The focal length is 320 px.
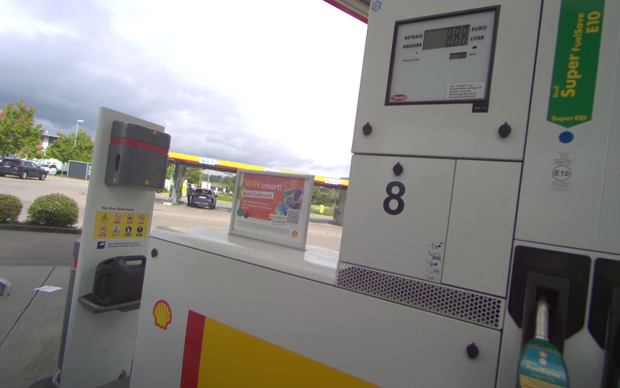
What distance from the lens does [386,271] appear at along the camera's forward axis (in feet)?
29.9

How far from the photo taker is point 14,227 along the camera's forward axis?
24.3 feet

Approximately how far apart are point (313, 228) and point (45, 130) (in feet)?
109

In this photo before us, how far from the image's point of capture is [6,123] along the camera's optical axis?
31.3 meters

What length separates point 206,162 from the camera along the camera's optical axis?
23611 millimetres

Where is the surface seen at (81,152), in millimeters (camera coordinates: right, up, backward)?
(-35093, 7433, -48600)

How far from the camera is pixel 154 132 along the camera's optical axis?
7.20 feet

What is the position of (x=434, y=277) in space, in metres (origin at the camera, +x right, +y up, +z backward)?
(3.54, -2.07, -9.14)

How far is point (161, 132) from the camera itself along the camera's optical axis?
87.5 inches

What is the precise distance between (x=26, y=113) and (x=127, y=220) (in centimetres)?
3158

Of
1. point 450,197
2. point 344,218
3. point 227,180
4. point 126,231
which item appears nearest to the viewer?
point 227,180

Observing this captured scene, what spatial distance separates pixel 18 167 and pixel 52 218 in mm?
27640

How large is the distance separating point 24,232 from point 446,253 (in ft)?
59.0

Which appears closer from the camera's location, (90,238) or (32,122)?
(90,238)

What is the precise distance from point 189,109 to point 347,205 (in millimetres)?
26401

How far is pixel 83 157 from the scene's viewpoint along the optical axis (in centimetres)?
4842

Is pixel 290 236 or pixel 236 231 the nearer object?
pixel 236 231

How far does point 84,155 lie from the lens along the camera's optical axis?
4863cm

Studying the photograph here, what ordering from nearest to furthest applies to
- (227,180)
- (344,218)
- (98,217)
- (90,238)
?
(227,180), (90,238), (98,217), (344,218)

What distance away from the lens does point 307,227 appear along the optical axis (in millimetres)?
22360

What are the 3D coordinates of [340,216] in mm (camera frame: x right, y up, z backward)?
(2671, -1244, -29537)

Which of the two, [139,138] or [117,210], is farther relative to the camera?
[117,210]

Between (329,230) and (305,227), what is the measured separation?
5.42ft
